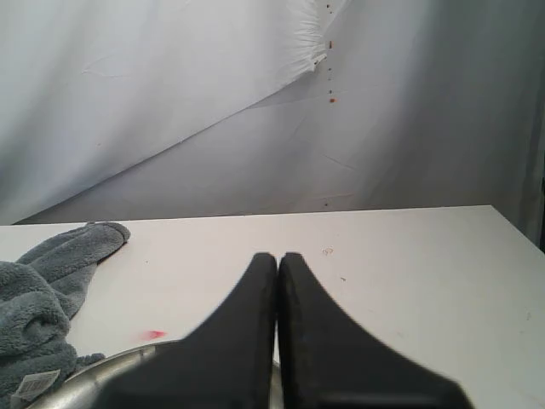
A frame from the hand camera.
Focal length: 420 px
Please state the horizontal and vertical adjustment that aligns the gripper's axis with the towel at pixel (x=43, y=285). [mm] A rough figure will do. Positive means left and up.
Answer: 227, -166
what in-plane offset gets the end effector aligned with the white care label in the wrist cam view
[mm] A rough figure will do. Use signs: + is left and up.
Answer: 195, -201
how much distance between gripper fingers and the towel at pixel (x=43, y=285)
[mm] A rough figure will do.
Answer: 385
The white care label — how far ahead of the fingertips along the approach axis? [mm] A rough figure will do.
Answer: 173
